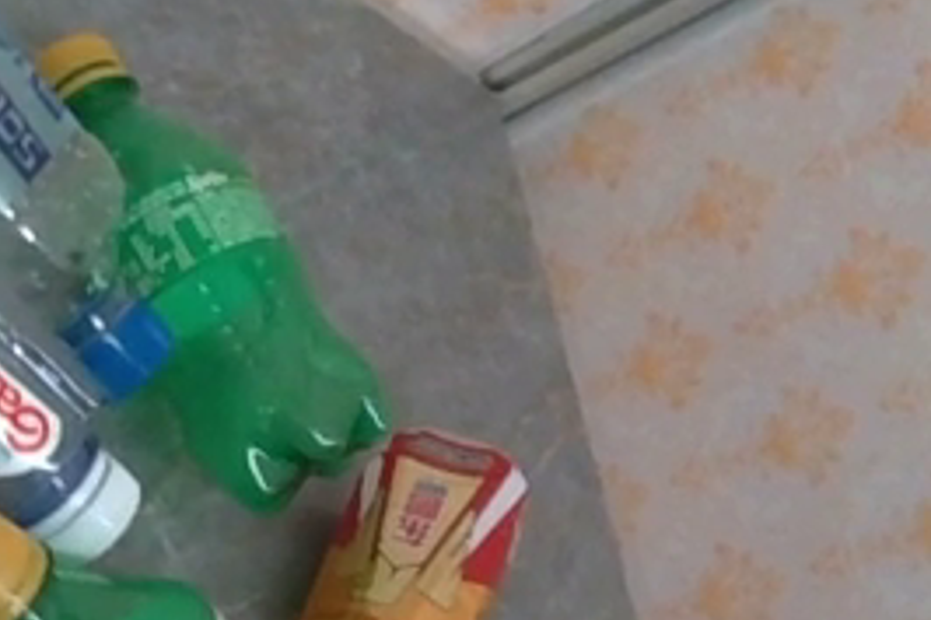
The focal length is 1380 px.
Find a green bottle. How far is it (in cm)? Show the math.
Position in the image: (274, 397)
Edge pixels: (53, 44), (321, 475)
Apparent size = sqrt((321 - 53)^2 + (475 - 44)^2) = 508 px
True size: about 16.2 cm
Distance = focal length * true size / apparent size = 1380 * 16.2 / 508 = 44.0 cm
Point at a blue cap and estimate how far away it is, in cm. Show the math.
Position in the image: (120, 338)
Edge pixels: (80, 304), (152, 376)
Apparent size = sqrt((152 - 80)^2 + (376 - 304)^2) = 102 px
True size: about 2.9 cm
Distance = focal length * true size / apparent size = 1380 * 2.9 / 102 = 39.2 cm
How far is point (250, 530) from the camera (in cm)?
46.9
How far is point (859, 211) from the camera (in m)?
0.75
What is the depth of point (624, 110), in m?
0.83
